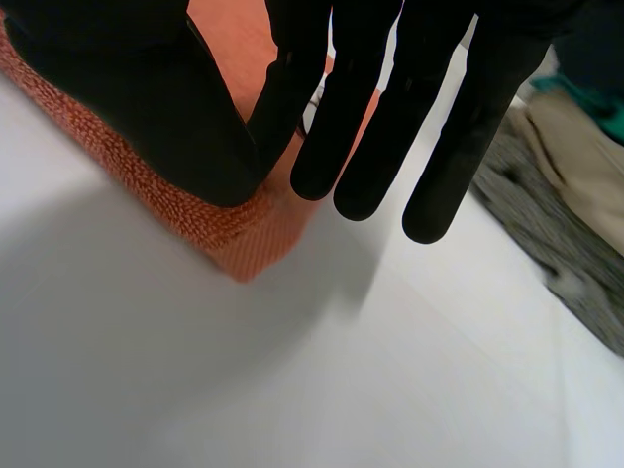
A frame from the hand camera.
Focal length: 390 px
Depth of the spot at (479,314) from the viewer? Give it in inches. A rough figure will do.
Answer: About 8 in
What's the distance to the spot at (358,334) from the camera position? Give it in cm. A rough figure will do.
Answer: About 15 cm
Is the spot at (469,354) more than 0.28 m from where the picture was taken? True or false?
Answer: False
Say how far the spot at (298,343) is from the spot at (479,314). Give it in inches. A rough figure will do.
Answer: About 4 in
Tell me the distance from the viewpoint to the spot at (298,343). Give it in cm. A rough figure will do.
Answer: About 14 cm
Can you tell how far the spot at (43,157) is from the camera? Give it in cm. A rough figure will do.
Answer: About 12 cm
